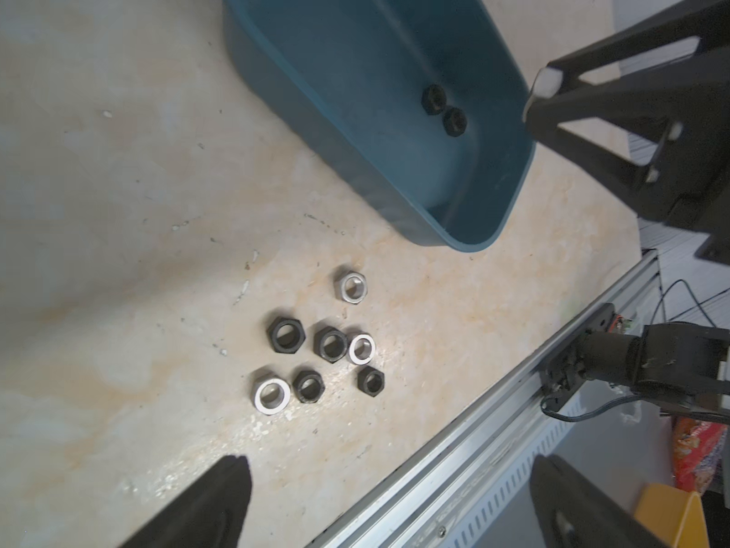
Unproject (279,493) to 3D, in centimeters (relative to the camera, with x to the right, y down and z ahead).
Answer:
(-6.3, 15.2, 22.3)

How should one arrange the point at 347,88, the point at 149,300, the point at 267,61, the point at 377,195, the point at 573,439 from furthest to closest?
1. the point at 573,439
2. the point at 347,88
3. the point at 377,195
4. the point at 149,300
5. the point at 267,61

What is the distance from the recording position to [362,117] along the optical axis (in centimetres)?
25.9

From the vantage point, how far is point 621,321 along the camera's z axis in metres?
0.467

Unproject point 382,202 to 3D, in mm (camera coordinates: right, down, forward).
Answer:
(14, -50, 237)

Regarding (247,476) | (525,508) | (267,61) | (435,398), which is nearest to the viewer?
(247,476)

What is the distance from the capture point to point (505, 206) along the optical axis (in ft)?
0.829

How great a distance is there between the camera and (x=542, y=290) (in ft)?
1.267

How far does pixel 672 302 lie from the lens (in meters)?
0.590

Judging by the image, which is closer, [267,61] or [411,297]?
[267,61]

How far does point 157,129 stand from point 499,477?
0.437m

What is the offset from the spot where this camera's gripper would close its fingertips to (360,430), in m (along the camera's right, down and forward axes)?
(-0.008, 0.070, 0.164)

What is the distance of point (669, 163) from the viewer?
0.394 ft

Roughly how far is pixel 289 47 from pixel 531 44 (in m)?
0.308

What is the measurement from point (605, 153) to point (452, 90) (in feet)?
0.603

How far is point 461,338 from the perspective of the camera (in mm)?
315

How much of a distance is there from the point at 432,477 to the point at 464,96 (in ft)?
1.132

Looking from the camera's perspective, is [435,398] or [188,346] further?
[435,398]

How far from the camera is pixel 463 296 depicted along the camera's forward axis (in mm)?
315

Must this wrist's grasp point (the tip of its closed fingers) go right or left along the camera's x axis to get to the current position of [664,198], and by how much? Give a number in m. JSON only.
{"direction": "right", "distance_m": 0.126}

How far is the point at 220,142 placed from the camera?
210mm

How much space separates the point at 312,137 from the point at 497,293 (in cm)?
25.2

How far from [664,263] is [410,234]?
63.4 cm

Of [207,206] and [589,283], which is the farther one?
[589,283]

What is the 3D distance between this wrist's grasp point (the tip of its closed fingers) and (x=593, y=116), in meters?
0.156

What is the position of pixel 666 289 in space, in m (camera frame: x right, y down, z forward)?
(0.612, 0.029, 0.586)

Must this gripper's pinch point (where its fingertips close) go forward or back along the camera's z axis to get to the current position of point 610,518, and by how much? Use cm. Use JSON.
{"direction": "back", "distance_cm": 3.2}
